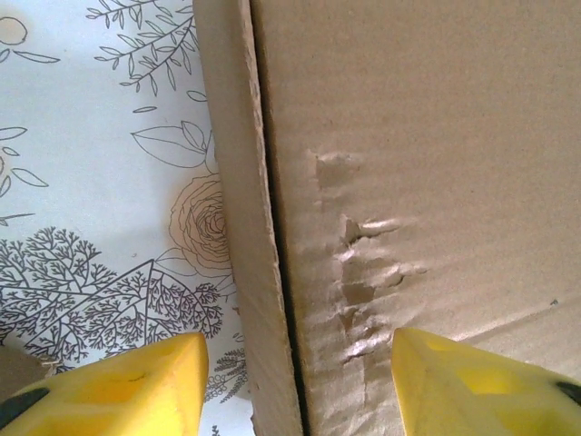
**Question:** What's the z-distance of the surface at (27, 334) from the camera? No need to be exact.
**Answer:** Approximately 12cm

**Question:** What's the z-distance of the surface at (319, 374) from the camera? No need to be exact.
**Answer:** Approximately 10cm

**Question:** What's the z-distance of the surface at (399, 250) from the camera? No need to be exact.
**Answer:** Approximately 10cm

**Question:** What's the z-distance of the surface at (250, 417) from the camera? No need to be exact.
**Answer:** Approximately 15cm

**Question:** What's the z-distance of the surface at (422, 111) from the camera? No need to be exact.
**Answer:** Approximately 10cm

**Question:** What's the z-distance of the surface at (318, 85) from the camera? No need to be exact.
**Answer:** Approximately 9cm

